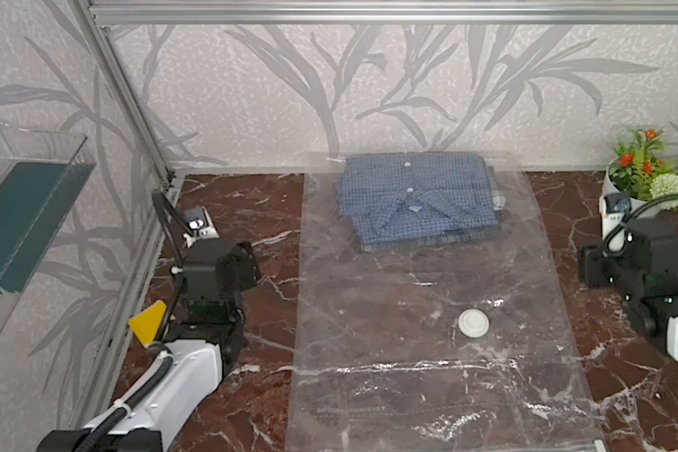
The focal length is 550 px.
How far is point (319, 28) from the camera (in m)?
1.007
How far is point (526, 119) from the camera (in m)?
1.173
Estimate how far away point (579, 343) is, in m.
0.963
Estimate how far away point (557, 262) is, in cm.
107.2
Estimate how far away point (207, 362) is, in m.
0.602
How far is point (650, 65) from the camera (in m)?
1.072
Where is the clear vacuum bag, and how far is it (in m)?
(430, 333), 0.980 m
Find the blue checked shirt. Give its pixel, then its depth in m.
(388, 198), 1.119 m
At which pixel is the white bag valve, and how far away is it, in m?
(473, 322), 0.975 m
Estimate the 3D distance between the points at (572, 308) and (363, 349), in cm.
39.2
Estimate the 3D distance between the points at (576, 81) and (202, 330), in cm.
84.6
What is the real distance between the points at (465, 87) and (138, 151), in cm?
70.3
